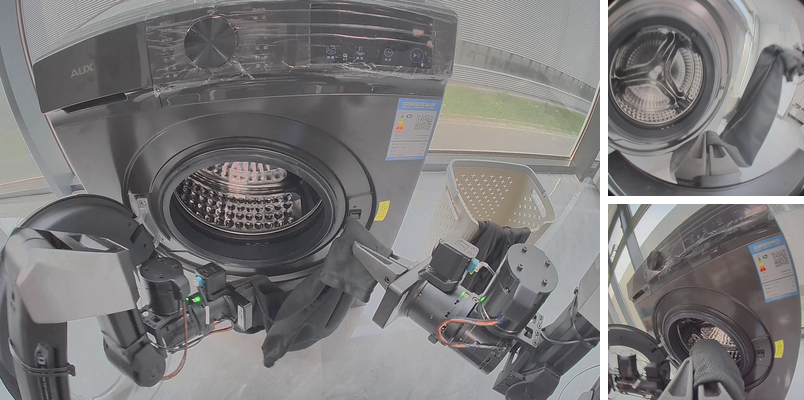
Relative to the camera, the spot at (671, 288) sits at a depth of 26.7 cm.
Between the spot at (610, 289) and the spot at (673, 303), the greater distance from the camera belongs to the spot at (610, 289).
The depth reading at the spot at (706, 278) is 21.5 cm.
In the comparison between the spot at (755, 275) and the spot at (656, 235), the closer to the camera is the spot at (755, 275).
